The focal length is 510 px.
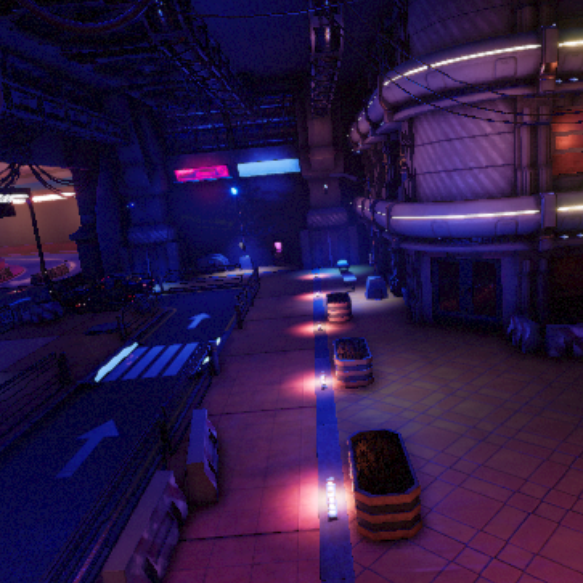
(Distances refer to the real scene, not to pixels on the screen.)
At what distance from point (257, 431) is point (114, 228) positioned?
27.9 metres

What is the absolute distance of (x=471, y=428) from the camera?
1128 centimetres

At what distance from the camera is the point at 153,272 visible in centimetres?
3700

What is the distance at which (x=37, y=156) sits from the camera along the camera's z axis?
1176 inches

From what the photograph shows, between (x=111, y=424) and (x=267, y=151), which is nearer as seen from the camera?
(x=111, y=424)

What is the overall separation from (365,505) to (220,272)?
105ft

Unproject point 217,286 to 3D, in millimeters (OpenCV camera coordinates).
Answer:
(-4681, -245, 33329)

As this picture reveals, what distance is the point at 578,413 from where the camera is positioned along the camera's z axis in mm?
11375

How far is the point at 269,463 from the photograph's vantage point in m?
10.8

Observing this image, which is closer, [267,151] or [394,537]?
[394,537]

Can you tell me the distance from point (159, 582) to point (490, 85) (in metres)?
15.5

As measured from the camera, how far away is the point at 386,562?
296 inches

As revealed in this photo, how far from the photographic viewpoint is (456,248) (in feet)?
55.8

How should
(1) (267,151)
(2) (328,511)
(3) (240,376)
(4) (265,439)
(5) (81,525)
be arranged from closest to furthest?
1. (5) (81,525)
2. (2) (328,511)
3. (4) (265,439)
4. (3) (240,376)
5. (1) (267,151)

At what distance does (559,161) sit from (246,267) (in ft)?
85.4

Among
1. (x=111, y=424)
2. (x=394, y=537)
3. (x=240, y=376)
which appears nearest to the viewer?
(x=394, y=537)

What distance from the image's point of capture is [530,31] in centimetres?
1482

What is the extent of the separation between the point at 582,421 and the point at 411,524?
5522mm

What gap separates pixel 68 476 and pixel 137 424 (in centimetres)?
253

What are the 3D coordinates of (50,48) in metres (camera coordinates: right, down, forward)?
(-8.89, -8.96, 19.66)

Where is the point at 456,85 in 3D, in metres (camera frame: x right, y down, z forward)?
(5.16, -6.35, 15.88)

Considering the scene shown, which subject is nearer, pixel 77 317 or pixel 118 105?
pixel 77 317

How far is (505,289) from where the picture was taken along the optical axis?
1726 cm
